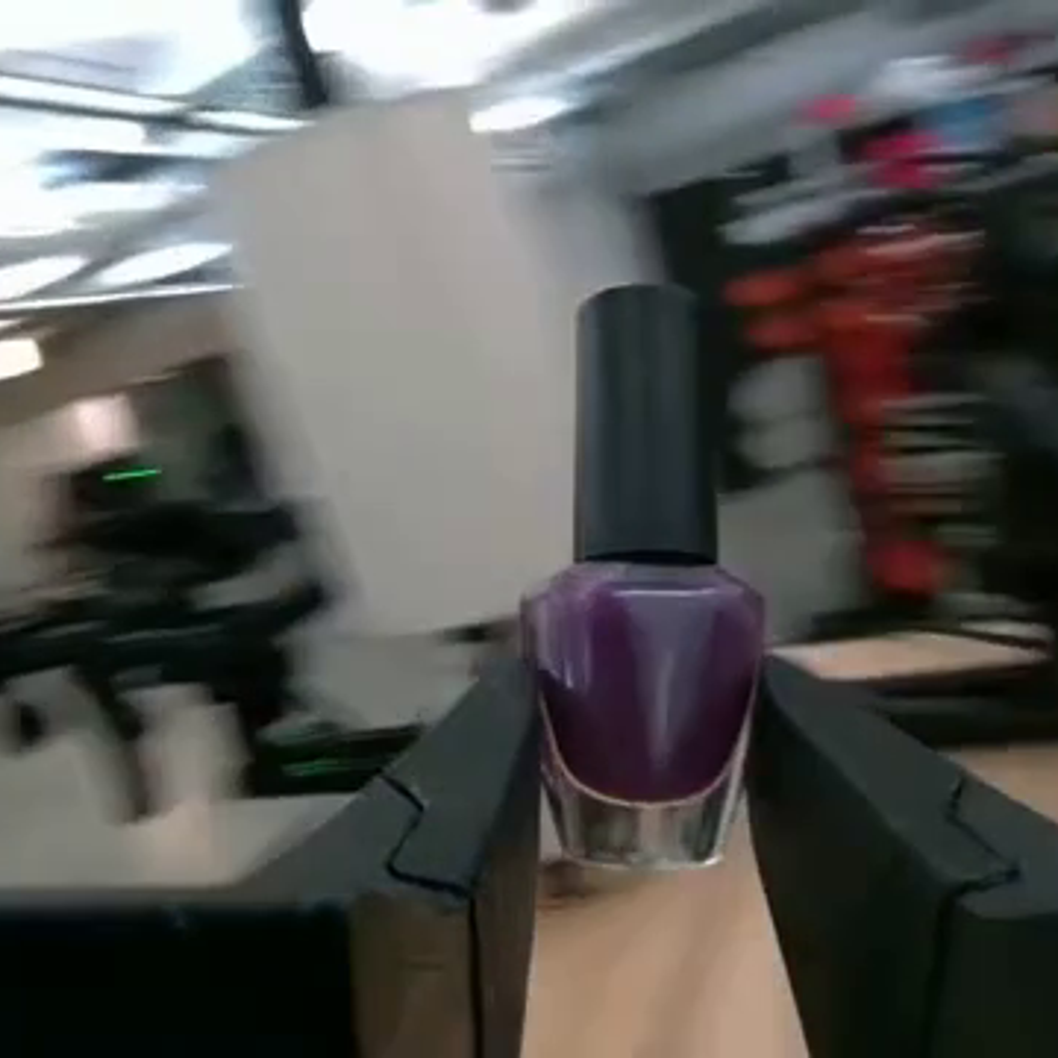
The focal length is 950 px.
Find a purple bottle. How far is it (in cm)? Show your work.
Position in the image: (645, 627)
Edge pixels: (642, 286), (642, 865)
Size in pixels = 865 - 286 = 579 px
Actual size: about 6.0 cm
Depth = focal length * actual size / size in pixels = 950 * 6.0 / 579 = 9.8 cm
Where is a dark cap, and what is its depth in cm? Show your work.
Position in the image: (645, 459)
Edge pixels: (646, 286), (646, 559)
Size in pixels = 559 - 286 = 273 px
Actual size: about 2.9 cm
Depth = focal length * actual size / size in pixels = 950 * 2.9 / 273 = 10.1 cm
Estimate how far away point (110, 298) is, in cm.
409.1
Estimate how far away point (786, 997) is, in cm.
39.6
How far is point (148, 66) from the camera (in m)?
3.573
